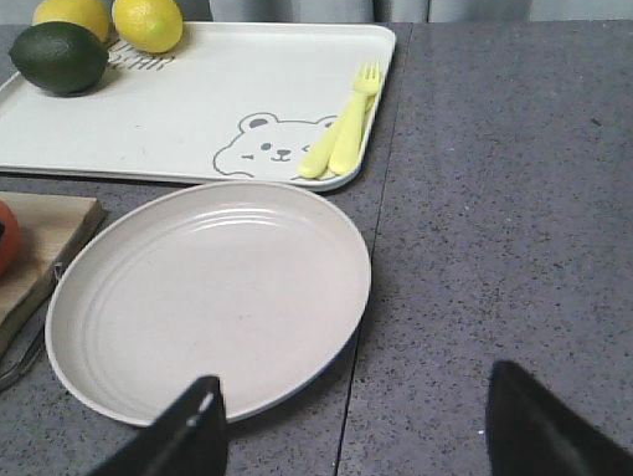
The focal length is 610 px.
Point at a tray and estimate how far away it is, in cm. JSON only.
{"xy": [228, 106], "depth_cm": 57.2}
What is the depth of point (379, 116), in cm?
54.0
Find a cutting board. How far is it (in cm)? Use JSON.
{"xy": [58, 224], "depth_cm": 45.0}
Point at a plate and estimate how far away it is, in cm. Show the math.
Location: (237, 282)
Endpoints: (47, 311), (368, 294)
Size in the image = √((368 − 47)² + (311 − 294)²) = 321 px
Real size ≈ 19.2 cm
Depth = focal length × real size ÷ size in the image = 610 × 19.2 ÷ 321 = 36.5 cm
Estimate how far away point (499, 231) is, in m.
0.418
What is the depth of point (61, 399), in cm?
35.5
